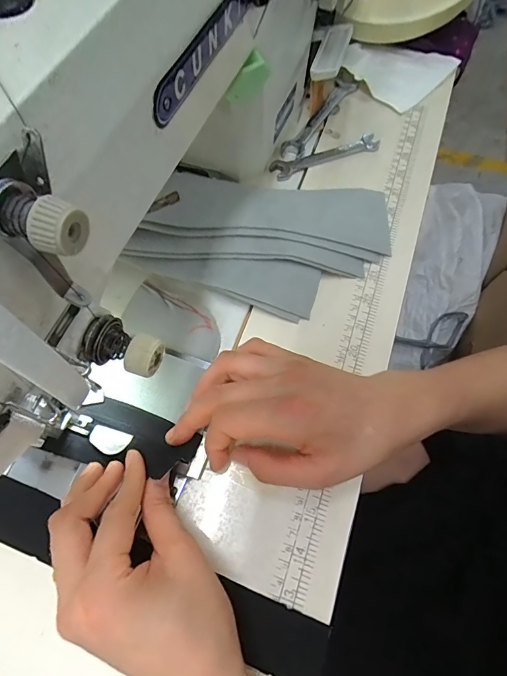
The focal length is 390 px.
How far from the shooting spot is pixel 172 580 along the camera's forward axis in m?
0.20

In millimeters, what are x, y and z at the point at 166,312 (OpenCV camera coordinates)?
(-72, -21, 321)

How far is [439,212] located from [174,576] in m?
1.07

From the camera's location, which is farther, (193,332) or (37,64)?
(193,332)

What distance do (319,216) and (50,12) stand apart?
24.8cm

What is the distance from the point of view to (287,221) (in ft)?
1.08

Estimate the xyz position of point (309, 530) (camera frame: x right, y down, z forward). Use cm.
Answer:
(3.8, 13.1, 26.6)

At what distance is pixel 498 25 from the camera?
138.9 cm

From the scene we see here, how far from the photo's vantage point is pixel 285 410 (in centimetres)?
22.9

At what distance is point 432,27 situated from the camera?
425 millimetres

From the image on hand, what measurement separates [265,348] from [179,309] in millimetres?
89

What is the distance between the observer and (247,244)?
0.32 meters

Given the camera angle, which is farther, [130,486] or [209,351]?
[209,351]

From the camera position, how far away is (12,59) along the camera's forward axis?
4.68 inches

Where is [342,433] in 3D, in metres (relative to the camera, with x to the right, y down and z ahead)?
(0.054, 0.058, 0.236)

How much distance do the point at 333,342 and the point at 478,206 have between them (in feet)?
3.30

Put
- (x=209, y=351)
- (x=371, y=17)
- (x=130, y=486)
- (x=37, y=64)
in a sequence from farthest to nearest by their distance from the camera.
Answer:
(x=371, y=17)
(x=209, y=351)
(x=130, y=486)
(x=37, y=64)

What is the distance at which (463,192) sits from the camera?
1083mm

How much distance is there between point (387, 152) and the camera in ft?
1.31

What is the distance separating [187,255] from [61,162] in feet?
0.64

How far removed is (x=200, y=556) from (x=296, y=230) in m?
0.25

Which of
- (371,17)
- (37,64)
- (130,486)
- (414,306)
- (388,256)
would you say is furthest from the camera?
(414,306)

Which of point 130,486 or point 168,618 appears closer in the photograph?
point 168,618
